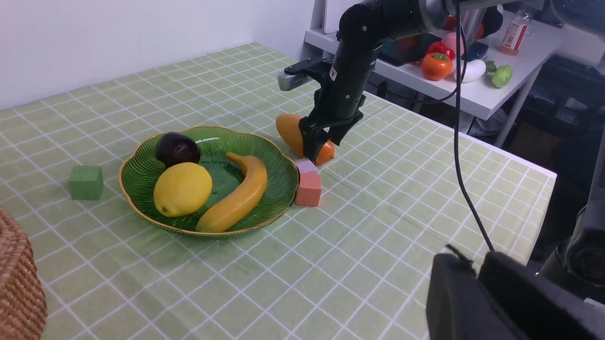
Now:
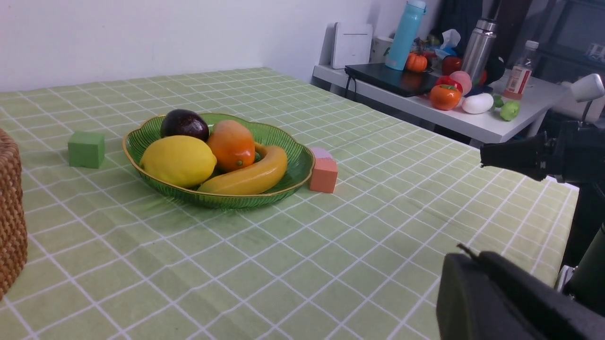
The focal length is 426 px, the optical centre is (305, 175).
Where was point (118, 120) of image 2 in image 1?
[112, 135]
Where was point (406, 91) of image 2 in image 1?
[398, 60]
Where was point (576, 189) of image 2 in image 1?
[554, 175]
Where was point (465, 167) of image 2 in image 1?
[447, 160]
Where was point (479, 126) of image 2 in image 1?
[468, 98]
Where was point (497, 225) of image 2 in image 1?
[470, 230]
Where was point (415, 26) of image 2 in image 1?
out of view
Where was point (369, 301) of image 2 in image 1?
[345, 329]
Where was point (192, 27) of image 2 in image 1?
[177, 16]
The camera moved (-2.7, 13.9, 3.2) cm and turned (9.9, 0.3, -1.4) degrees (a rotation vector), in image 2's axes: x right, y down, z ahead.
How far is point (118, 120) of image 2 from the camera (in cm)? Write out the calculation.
In image 1: (112, 135)
Lens distortion: small
Without the rotation = (112, 135) rotated by (-9.9, -0.3, 1.4) degrees = (110, 204)
Parallax in y = 204 - 120 = 84 px
Pixels from centre = 204 - 175 = 29 px
Depth = (focal length * move down - pixels from centre * move ahead) / parallax = (426 * 13.9 - 29 * 3.2) / 84 = (5921.4 - 92.8) / 84 = 5828.6 / 84 = 69.4 cm
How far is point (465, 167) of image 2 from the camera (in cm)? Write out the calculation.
In image 1: (447, 160)
Lens distortion: small
Without the rotation = (447, 160) rotated by (-9.9, -0.3, 1.4) degrees = (445, 237)
Parallax in y = 237 - 167 = 70 px
Pixels from centre = 237 - 175 = 62 px
Depth = (focal length * move down - pixels from centre * move ahead) / parallax = (426 * 13.9 - 62 * 3.2) / 70 = (5921.4 - 198.4) / 70 = 5723 / 70 = 81.8 cm
